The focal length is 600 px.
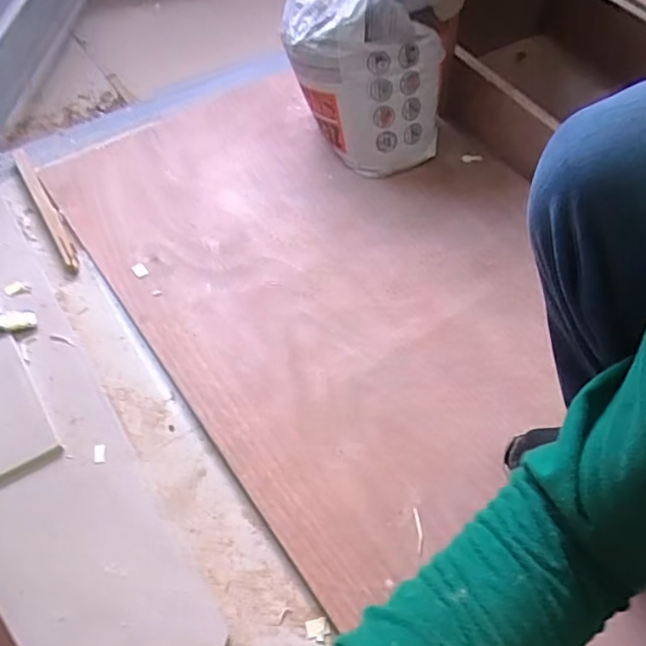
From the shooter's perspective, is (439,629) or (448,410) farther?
(448,410)

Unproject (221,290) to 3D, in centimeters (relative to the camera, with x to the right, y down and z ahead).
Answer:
(-14.0, -4.2, 85.2)

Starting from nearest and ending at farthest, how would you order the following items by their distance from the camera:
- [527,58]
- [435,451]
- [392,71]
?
[435,451] < [392,71] < [527,58]

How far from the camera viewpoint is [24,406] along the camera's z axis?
2.467 ft

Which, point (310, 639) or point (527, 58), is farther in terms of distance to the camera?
point (527, 58)

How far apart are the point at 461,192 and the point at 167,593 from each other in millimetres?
700

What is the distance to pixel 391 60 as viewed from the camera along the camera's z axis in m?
0.86

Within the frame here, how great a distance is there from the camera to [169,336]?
811 millimetres

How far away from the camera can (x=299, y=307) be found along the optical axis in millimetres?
821

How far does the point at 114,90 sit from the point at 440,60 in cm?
82.0

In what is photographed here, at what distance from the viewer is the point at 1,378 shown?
2.544 feet

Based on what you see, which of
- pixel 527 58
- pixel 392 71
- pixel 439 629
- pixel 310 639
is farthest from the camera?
pixel 527 58

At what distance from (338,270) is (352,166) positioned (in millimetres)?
220

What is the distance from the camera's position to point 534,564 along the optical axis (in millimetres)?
314

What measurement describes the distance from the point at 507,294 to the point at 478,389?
164 mm

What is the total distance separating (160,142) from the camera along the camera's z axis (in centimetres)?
109.9

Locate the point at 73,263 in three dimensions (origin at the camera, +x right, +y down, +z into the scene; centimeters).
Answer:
(-36.7, -8.4, 92.3)

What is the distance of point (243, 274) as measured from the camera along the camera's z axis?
2.867 ft

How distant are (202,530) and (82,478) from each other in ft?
0.51

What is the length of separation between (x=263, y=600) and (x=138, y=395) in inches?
12.30

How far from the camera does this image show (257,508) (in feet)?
2.15

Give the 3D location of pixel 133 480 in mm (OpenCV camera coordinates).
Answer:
(-219, 185, 690)

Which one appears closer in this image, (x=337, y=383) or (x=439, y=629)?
(x=439, y=629)
